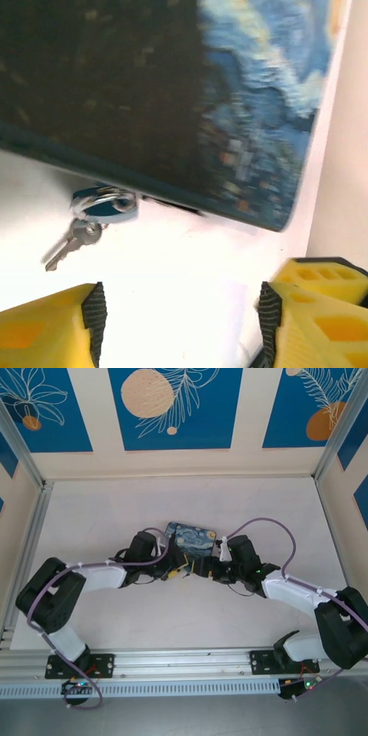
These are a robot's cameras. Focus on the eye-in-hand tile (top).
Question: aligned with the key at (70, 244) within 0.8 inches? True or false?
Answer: False.

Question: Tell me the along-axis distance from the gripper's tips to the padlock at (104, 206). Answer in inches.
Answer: 2.1

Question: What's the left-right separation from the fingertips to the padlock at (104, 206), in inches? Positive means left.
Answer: +1.3

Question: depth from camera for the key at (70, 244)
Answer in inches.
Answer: 5.6

